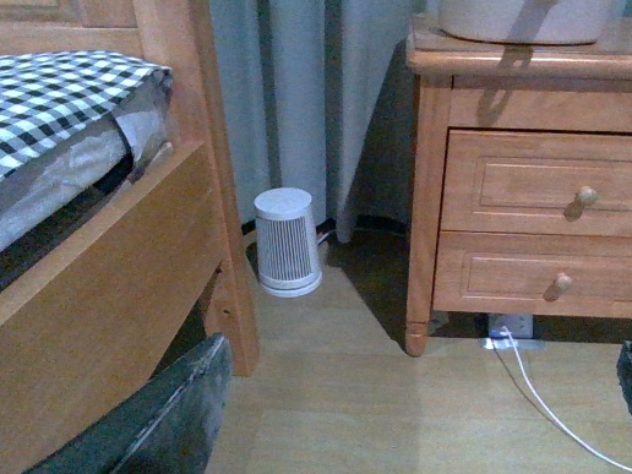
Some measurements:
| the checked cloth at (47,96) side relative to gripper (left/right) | left |
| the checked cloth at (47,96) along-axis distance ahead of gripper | 321 millimeters |
